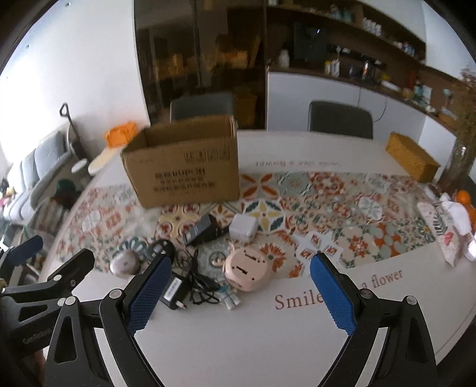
Suppose the camera were aimed squarely at the black power adapter. Which way, right or left, should it pan to center the pink round gadget? Answer: Right
If the screen darkens row by row starting at the top, which of the black charger block at (204, 231) or the black power adapter goes dark first? Answer: The black charger block
If the robot clears objects from right to left in the image, which does it pick first, the black power adapter or the pink round gadget? Answer: The pink round gadget
Held at the same distance in front of a wrist camera, which would block less of the view, the white cube plug or the open cardboard box at (184, 167)? Answer: The white cube plug
If a lid made to fit the open cardboard box at (184, 167) were put over the white cube plug, would it be too small? Answer: No
